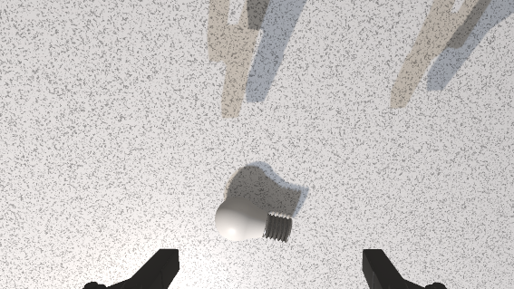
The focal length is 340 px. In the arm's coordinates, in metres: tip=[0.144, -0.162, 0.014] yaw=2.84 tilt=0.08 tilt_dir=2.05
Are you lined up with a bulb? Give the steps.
Bulb: at (249, 221)
Going straight down, the gripper lands at: (270, 203)
Gap right in the image ≈ -0.013 m
Gap up in the image ≈ -0.001 m
Image right, in the arm's axes = (cos(yaw), sin(yaw)) = (cos(2.84), sin(2.84)) = (-0.955, 0.297)
Image up, in the arm's axes = (-sin(yaw), cos(yaw)) = (-0.297, -0.955)
Move = gap right * image right + gap up * image up = -0.013 * (-0.955, 0.297) + (-0.001) * (-0.297, -0.955) = (0.013, -0.003) m
Goal = tip + move = (0.144, -0.162) + (0.013, -0.003) = (0.157, -0.165) m
Length of the move = sqrt(0.013^2 + (-0.003)^2) = 0.013 m
Lined up (within 0.02 m)? 0.013 < 0.02, so yes
